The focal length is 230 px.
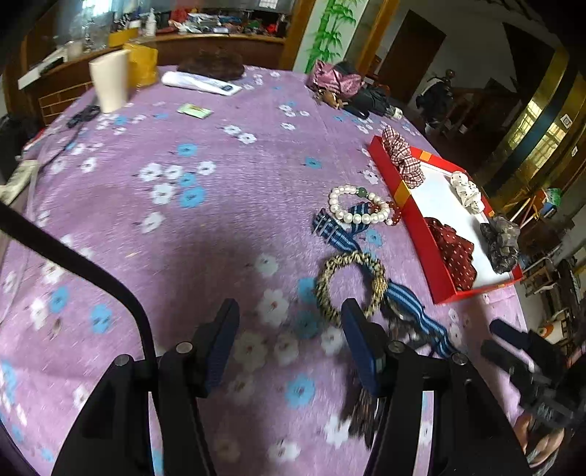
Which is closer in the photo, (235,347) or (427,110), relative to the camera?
(235,347)

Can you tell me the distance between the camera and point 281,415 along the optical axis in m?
0.116

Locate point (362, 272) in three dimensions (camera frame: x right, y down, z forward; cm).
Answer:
(6.4, 2.4, 19.4)

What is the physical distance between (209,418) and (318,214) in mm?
184

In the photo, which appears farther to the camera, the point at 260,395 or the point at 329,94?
the point at 329,94

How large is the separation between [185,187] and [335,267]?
0.510 feet

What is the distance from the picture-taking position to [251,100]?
326mm

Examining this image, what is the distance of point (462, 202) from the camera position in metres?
0.315

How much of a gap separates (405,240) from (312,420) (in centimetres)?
20.5

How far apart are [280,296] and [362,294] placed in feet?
0.232

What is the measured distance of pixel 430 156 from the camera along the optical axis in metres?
0.341

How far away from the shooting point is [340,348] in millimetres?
152

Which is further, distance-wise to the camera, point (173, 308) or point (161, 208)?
point (161, 208)

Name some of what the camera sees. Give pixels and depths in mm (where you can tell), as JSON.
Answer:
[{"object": "plaid scrunchie", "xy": [403, 161], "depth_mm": 248}, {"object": "pearl bracelet", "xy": [357, 209]}, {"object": "yellow container", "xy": [141, 68]}, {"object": "paper cup", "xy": [110, 84]}, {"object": "red tray", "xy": [403, 194], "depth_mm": 248}, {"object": "blue striped strap", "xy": [414, 308], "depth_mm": 166}]

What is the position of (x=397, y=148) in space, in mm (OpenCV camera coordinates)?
(143, -131, 260)

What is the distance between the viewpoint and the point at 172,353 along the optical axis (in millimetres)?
69

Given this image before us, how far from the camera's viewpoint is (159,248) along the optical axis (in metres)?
0.156

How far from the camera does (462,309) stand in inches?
7.99
